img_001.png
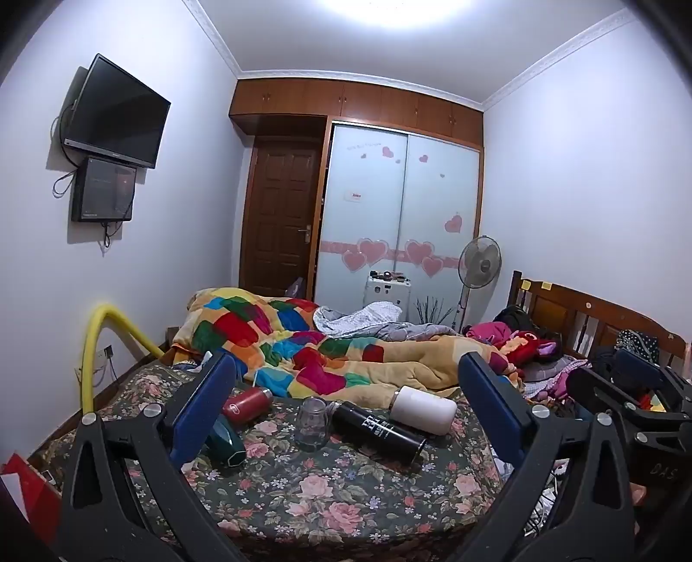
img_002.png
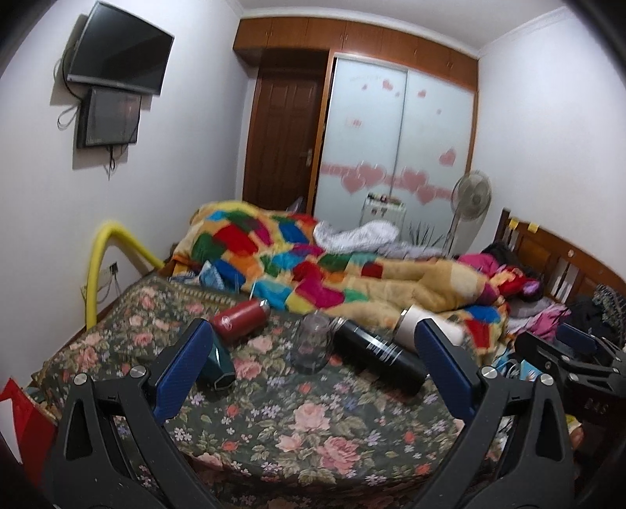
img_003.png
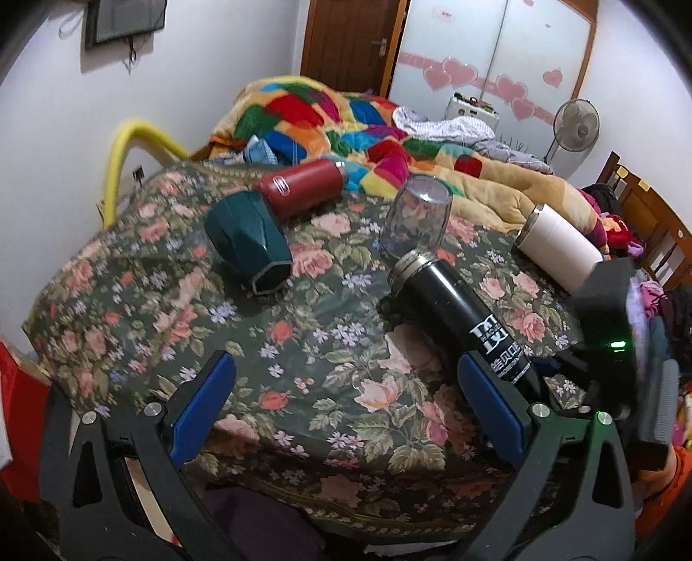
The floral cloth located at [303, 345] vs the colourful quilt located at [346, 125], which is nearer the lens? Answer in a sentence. Between the floral cloth located at [303, 345] and the colourful quilt located at [346, 125], the one that comes first in depth is the floral cloth.
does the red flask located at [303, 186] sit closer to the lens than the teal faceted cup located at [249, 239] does no
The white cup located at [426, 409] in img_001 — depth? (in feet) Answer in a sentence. Along the camera's viewing axis, the white cup located at [426, 409] in img_001 is 1.6 feet out.
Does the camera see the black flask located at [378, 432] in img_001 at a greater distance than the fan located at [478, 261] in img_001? no
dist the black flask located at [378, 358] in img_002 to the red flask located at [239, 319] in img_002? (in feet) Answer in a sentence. Measured in 3D, the distance from the black flask located at [378, 358] in img_002 to the red flask located at [239, 319] in img_002 is 0.9 feet.
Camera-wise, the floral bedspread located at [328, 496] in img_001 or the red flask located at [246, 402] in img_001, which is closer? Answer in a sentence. Measured from the camera, the closer of the floral bedspread located at [328, 496] in img_001 and the red flask located at [246, 402] in img_001 is the floral bedspread.
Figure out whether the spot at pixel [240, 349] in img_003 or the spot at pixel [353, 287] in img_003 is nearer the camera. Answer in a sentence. Between the spot at pixel [353, 287] in img_003 and the spot at pixel [240, 349] in img_003, the lens is nearest to the spot at pixel [240, 349] in img_003.
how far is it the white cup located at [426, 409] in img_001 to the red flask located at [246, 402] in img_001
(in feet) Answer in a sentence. The white cup located at [426, 409] in img_001 and the red flask located at [246, 402] in img_001 are 1.2 feet apart.
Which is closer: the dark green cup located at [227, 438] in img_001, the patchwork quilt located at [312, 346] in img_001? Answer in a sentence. Of the dark green cup located at [227, 438] in img_001 and the patchwork quilt located at [312, 346] in img_001, the shallower in depth is the dark green cup.
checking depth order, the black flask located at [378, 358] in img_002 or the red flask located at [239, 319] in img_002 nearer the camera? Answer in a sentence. For the black flask located at [378, 358] in img_002 versus the red flask located at [239, 319] in img_002, closer to the camera is the black flask.
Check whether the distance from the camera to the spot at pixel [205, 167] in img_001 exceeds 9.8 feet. no
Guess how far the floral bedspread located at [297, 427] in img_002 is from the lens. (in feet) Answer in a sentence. From where the picture was taken, the floral bedspread located at [297, 427] in img_002 is about 0.9 feet away.
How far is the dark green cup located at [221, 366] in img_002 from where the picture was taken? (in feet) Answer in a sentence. Along the camera's viewing axis, the dark green cup located at [221, 366] in img_002 is 1.0 feet out.
